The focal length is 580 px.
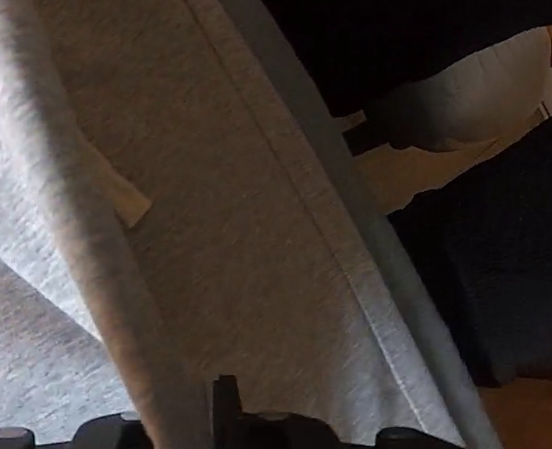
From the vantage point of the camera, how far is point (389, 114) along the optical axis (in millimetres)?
536

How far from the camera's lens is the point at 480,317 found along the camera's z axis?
0.305m

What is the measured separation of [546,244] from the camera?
10.77 inches

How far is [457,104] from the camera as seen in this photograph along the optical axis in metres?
0.529

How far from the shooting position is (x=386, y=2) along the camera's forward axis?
0.326 m

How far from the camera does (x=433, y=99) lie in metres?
0.522

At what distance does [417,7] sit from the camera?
0.319 meters
